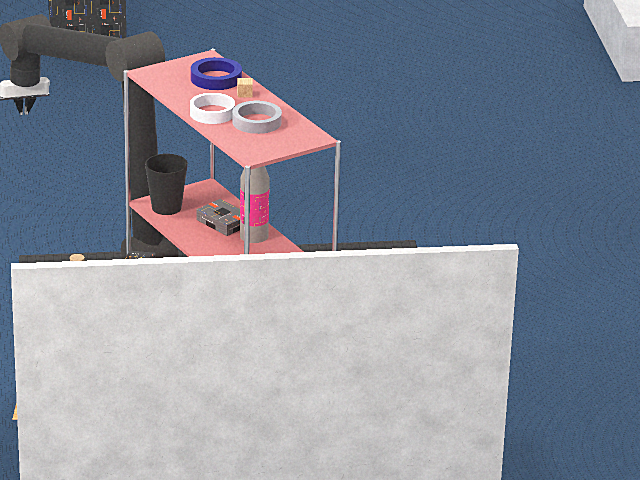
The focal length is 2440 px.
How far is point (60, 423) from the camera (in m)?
4.660
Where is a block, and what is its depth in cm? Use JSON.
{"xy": [245, 87], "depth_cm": 497.0}
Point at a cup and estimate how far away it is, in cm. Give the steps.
Pixel: (166, 182)
Endpoints: (166, 154), (166, 214)
Size in the image = 214 − 154 = 60 px
Actual size ≈ 12.9 cm
Depth = focal length × actual size / size in the image = 2440 × 12.9 / 60 = 524.6 cm
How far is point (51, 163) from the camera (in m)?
7.372
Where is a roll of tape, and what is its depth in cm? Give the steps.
Pixel: (215, 80)
Endpoints: (190, 73), (241, 73)
Size in the image = 241 − 190 = 51 px
Actual size ≈ 10.5 cm
Depth = focal length × actual size / size in the image = 2440 × 10.5 / 51 = 502.4 cm
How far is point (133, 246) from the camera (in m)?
5.408
